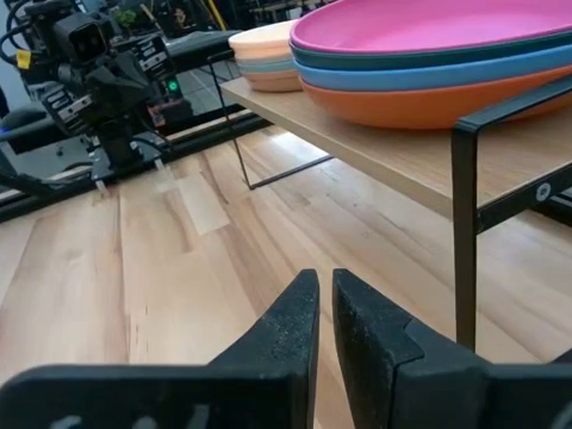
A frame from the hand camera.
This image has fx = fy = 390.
The z-distance from the camera to pixel (35, 109) is 1114 millimeters.
The distance from the camera to pixel (147, 89) comes out to 494 millimeters.
The depth of pixel (365, 99) is 190 millimeters.
Comparing pixel (330, 22) and pixel (74, 106), the smaller distance from the camera belongs to pixel (330, 22).
The depth of pixel (523, 141) is 180 millimeters.
The range from the camera to pixel (178, 316) is 359 millimeters.
